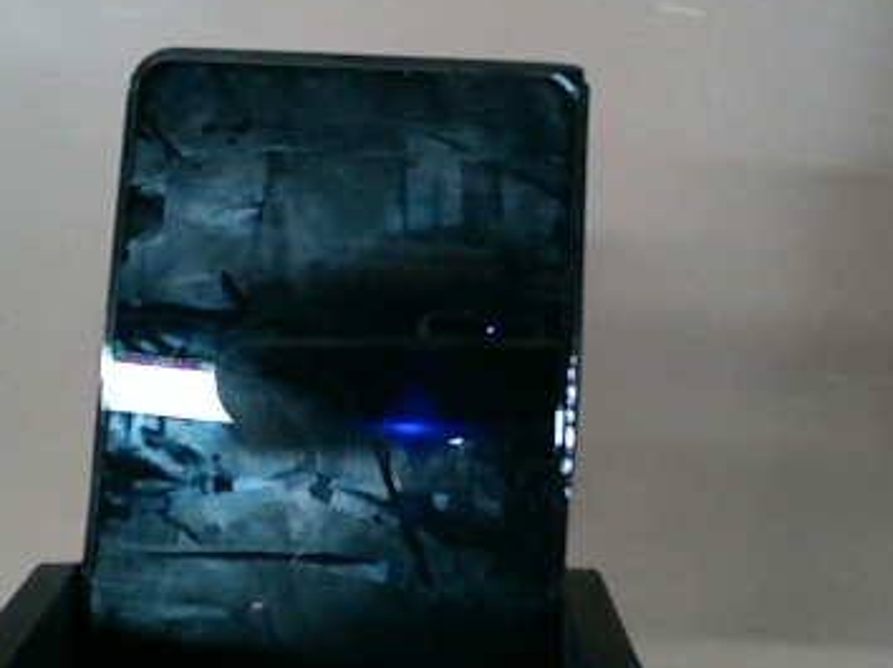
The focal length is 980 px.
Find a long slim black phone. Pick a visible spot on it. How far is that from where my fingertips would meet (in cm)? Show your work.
Where the fingertips would meet: at (325, 608), depth ~ 16.4 cm
Long slim black phone: at (336, 452), depth ~ 13.7 cm
Ahead = object depth - fingertip depth = 13.7 - 16.4 = -2.7 cm
Right of the fingertips ~ 0.3 cm
Down from the fingertips ~ -3.2 cm
Total distance = sqrt(ahead**2 + right**2 + down**2) = sqrt((-2.7)**2 + 0.3**2 + (-3.2)**2) = 4.2 cm
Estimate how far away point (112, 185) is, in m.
0.39
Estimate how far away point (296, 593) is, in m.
0.14
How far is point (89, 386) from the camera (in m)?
0.40
